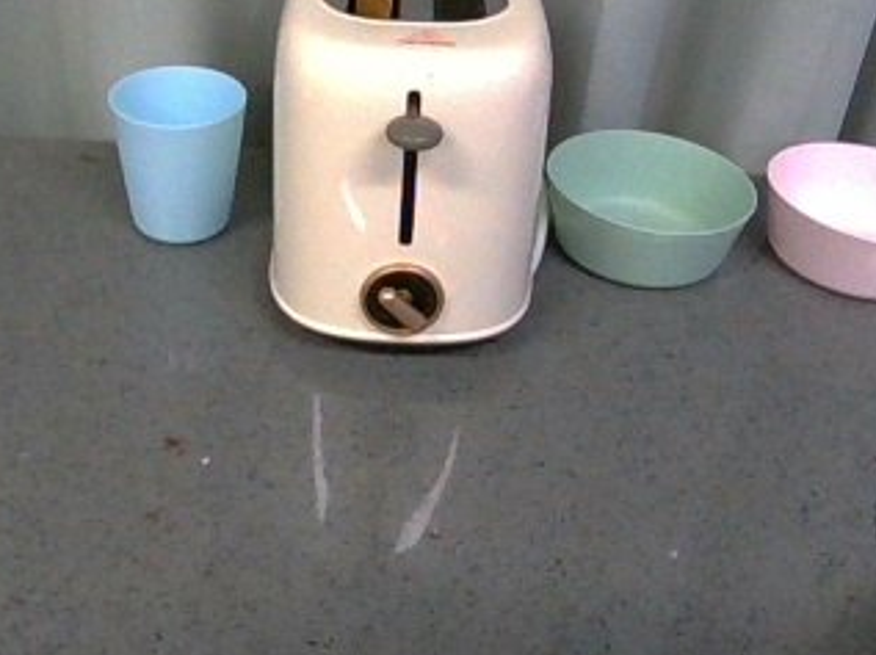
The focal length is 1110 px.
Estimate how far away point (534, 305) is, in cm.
60.5
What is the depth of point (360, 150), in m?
0.49
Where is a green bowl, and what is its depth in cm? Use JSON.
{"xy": [650, 205], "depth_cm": 69.2}
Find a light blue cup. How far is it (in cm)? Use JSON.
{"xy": [178, 156], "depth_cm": 60.6}
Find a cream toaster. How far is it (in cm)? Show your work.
Position in the image: (413, 103)
Opposite edges: (275, 124), (546, 135)
Apparent size = sqrt((546 - 275)^2 + (135 - 124)^2) = 271 px
Physical size ≈ 12.3 cm
Depth = focal length * physical size / apparent size = 1110 * 12.3 / 271 = 50.4 cm
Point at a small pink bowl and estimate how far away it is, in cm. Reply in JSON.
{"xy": [849, 197], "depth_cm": 68.5}
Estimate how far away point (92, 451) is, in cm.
49.6
